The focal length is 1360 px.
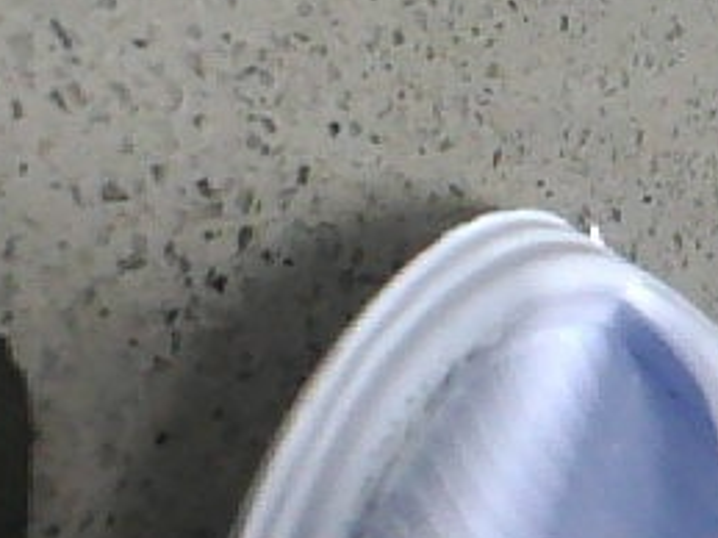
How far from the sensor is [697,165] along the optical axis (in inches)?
9.13

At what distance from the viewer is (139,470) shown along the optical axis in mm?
149

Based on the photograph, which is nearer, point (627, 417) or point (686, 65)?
point (627, 417)

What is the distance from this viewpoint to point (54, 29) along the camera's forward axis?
143mm

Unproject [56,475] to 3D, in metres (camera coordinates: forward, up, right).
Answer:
(0.142, -0.020, -0.029)

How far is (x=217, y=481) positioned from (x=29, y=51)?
0.05m

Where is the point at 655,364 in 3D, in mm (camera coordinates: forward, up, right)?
(175, -12, 37)

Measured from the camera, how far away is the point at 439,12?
0.613 feet

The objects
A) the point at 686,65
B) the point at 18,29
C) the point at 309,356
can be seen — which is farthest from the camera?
the point at 686,65

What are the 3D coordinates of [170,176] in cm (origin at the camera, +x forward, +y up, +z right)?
(15.3, 1.0, -2.1)

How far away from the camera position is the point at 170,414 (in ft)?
0.50

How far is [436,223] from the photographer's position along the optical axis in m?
0.18

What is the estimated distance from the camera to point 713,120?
237mm

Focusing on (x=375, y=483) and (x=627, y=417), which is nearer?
(x=375, y=483)

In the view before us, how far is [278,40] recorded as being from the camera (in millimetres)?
165

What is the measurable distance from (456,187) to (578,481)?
4.2cm

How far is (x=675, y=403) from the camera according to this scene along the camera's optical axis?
0.17 metres

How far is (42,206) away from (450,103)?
0.07 m

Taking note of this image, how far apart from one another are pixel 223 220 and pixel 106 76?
2.2 centimetres

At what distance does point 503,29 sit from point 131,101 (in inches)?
2.65

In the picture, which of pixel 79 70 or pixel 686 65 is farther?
pixel 686 65

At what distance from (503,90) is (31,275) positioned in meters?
0.08

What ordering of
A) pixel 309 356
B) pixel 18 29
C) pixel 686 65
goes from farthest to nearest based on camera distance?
pixel 686 65, pixel 309 356, pixel 18 29
